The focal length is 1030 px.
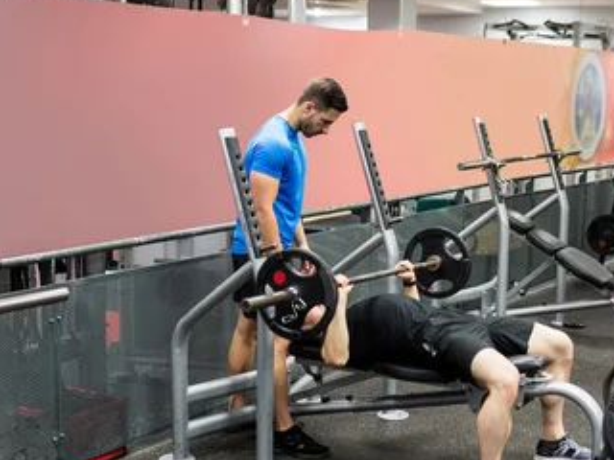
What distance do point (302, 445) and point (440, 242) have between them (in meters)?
0.94

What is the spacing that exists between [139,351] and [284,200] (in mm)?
681

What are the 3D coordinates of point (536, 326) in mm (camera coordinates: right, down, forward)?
(710, 300, 3172)

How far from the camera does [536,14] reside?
36.1ft

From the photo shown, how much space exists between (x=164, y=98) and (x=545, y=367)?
1.52m

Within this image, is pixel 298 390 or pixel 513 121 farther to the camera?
pixel 513 121

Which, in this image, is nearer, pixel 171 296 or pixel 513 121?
pixel 171 296

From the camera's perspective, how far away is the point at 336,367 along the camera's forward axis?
308 centimetres

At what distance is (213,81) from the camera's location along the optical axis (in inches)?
145

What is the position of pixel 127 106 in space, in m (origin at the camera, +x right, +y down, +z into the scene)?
(-0.58, -0.40, 3.34)

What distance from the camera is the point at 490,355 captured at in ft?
9.45

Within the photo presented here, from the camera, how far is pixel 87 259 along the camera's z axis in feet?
11.7

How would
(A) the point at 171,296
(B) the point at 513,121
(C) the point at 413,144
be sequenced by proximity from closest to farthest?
1. (A) the point at 171,296
2. (C) the point at 413,144
3. (B) the point at 513,121

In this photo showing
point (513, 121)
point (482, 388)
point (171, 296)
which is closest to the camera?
point (482, 388)

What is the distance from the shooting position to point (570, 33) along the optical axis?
24.2 feet

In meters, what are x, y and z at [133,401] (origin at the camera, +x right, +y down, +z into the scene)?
(-0.56, 0.56, 3.34)

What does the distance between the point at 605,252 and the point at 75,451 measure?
11.8 ft

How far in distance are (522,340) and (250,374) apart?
0.89 meters

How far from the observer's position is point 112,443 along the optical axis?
3.28m

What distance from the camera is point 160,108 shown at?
137 inches

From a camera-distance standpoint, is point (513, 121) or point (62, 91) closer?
point (62, 91)

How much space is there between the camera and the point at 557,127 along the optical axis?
6.52 m

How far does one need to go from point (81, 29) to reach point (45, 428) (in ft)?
3.92
